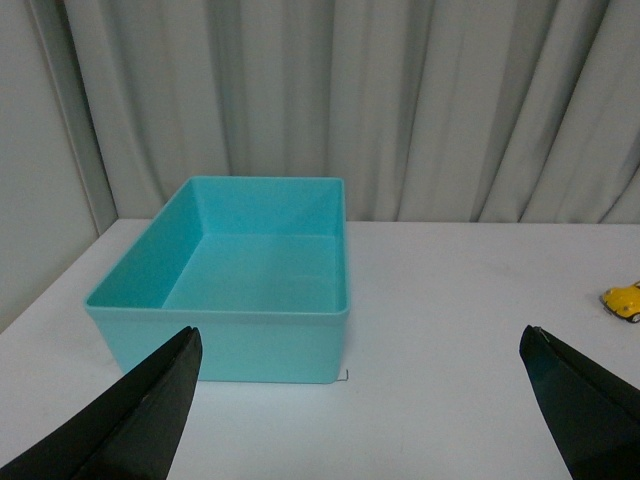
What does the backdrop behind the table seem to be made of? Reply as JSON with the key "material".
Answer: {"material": "fabric"}
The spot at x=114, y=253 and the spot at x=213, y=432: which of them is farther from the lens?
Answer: The spot at x=114, y=253
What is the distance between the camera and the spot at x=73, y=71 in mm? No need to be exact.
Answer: 552 millimetres
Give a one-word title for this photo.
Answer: Tabletop
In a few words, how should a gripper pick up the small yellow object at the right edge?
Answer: Gently, by its sides.
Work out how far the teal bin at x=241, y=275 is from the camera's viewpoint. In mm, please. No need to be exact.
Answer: 559 millimetres
